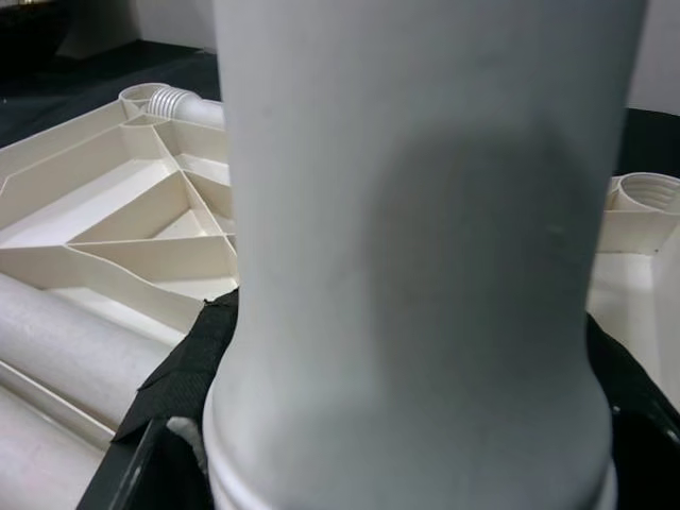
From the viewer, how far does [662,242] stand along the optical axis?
0.785ft

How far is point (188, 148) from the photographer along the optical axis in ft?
1.174

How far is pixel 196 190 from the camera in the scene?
284mm

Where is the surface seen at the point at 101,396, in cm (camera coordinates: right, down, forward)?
(-8.5, 5.1, 15.0)

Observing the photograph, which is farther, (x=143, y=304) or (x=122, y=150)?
(x=122, y=150)

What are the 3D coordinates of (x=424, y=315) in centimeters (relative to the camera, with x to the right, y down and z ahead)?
(1.0, 0.8, 5.6)

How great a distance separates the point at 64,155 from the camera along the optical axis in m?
0.326

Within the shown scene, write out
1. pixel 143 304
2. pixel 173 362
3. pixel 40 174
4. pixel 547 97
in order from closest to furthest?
pixel 547 97, pixel 173 362, pixel 143 304, pixel 40 174

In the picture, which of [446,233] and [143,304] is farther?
[143,304]

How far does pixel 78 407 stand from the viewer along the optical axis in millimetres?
155

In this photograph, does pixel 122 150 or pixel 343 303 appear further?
pixel 122 150

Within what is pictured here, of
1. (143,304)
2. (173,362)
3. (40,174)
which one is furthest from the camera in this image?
(40,174)

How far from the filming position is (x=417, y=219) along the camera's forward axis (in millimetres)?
51

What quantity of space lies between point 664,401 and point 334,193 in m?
0.059

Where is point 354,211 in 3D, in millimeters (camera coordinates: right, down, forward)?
(1, -5, 51)

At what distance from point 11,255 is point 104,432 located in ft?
0.450

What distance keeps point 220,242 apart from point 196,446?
0.608 ft

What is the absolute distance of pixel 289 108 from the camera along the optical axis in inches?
1.98

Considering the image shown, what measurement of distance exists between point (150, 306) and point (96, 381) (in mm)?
67

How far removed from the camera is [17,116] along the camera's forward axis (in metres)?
0.426

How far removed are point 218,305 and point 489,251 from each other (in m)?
0.052

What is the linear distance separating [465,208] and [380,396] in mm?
27

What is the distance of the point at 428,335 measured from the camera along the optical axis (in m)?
0.057
